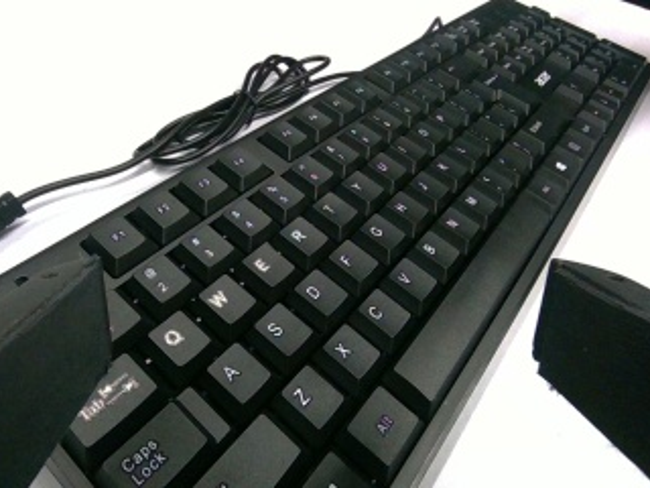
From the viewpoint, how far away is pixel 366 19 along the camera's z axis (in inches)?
13.30

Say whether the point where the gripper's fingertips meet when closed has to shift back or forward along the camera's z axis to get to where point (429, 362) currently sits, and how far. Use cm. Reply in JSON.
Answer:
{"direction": "forward", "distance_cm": 2.5}

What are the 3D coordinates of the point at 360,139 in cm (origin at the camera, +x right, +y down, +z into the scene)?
(1.5, -4.7, 19.8)

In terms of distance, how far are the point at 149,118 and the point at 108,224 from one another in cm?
9.2

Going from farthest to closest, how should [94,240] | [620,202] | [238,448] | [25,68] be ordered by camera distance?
[620,202] > [25,68] > [94,240] > [238,448]

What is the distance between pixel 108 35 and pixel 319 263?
0.21m

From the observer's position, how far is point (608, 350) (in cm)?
6.9

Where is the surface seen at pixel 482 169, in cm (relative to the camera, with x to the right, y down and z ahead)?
(7.3, -3.5, 21.5)

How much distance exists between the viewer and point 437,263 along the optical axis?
6.40 inches

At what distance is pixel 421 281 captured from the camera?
0.512 feet

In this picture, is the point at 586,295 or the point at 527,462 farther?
the point at 527,462

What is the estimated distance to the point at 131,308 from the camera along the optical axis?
123 mm

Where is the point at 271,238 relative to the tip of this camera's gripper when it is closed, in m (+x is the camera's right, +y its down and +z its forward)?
(-0.019, -0.008, 0.044)

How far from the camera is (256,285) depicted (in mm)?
141

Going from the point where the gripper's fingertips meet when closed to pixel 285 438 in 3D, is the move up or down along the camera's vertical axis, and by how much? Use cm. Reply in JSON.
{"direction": "down", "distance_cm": 4.4}

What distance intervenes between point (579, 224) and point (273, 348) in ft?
0.57

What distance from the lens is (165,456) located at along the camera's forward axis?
4.02 inches

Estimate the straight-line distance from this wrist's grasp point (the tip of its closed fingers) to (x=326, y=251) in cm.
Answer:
4.5

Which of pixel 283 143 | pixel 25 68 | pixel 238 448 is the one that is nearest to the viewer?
pixel 238 448

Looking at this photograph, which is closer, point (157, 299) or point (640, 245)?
point (157, 299)

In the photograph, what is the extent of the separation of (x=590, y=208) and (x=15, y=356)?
25.3 centimetres

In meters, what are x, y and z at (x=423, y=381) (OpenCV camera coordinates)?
(0.029, 0.040, 0.133)

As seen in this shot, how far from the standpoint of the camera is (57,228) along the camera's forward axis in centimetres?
15.9

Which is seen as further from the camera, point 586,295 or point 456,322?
point 456,322

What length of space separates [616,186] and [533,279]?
0.389ft

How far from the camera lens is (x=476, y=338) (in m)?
0.15

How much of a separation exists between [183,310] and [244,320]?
0.02 meters
